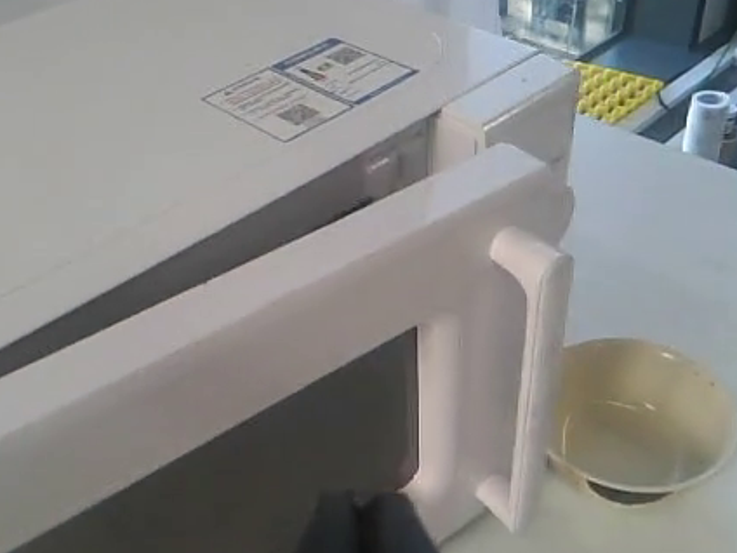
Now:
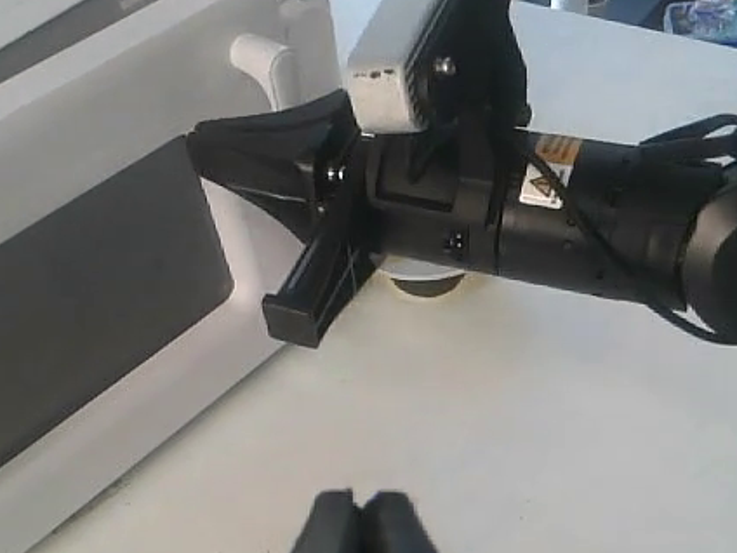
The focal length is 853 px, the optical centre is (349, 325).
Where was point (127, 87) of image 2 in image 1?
[384, 279]
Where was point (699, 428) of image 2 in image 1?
out of view
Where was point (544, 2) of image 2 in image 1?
[669, 133]
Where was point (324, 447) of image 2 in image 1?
out of view
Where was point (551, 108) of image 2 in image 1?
out of view
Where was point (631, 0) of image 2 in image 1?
out of view
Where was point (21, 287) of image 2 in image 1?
[223, 473]
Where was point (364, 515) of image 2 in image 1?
on the gripper
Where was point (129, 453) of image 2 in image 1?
out of view
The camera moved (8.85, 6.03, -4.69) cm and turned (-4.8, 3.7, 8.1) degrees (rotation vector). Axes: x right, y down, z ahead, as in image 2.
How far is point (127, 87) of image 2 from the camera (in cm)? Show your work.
In image 1: (384, 279)
Lens distortion: small
Without the rotation = (384, 279) rotated by (4.8, -3.7, -8.1) degrees = (317, 206)
Shift in x = 317 - 127 = 190 px
Pixels from centre = 317 - 349 = -32 px
Depth = (focal length * move right - pixels from centre * move ahead) / shift = (853 * 8.85 - (-32) * (-4.69)) / 190 = (7549.05 - 150.08) / 190 = 7398.97 / 190 = 38.9 cm
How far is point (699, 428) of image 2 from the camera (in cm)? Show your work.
In image 1: out of view, so can't triangulate
Depth by eye ≈ 51.0 cm
